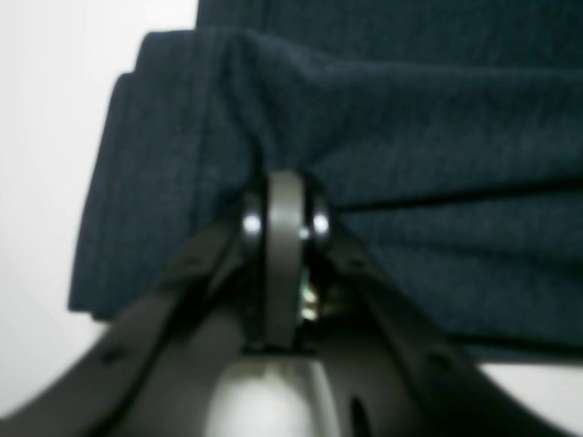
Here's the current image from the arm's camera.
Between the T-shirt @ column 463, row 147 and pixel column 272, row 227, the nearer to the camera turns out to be pixel column 272, row 227.
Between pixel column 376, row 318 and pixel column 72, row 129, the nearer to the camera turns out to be pixel column 376, row 318.
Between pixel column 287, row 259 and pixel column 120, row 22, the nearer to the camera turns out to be pixel column 287, row 259.
